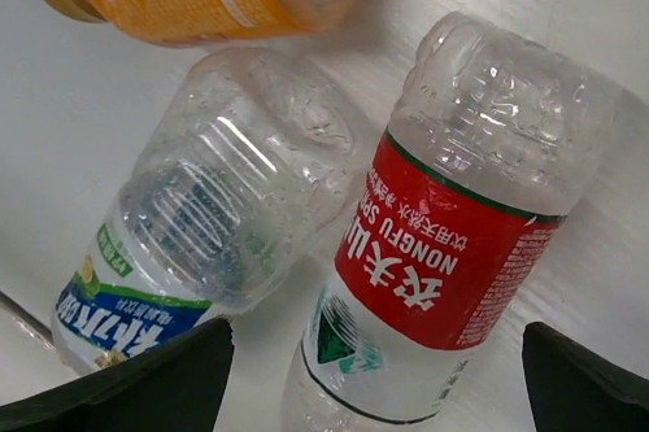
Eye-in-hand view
The estimated width of the red label is 5.6 centimeters.
The red label lies at roughly 14.7 centimeters from the camera.
The distance of the toppled orange bottle at (162, 0) from the red label at (432, 256) is about 11.0 centimeters.
